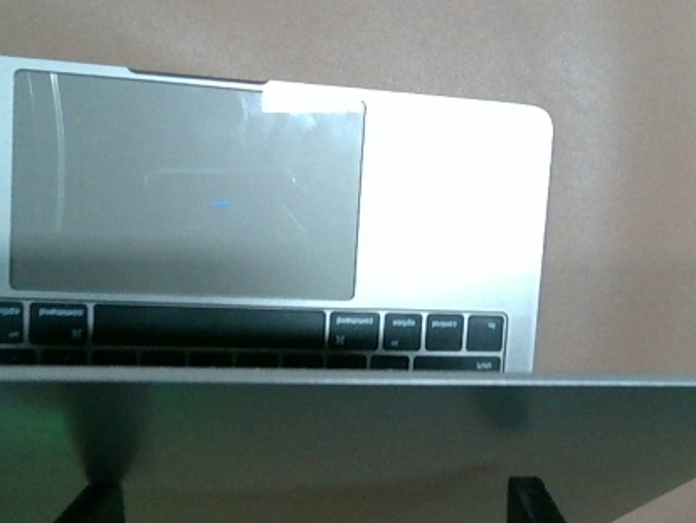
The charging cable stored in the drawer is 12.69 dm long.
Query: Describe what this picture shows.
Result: An open silver laptop with black keys and a large trackpad is seen upside down on a plain brown surface, with dark gripper tips at the bottom edge.
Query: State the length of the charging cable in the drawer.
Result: 12.69 dm
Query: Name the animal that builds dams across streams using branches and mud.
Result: The beaver
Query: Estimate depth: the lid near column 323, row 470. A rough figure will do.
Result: 16 cm
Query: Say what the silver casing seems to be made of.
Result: Metal, probably aluminium
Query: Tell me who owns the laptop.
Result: Can't tell from the photo
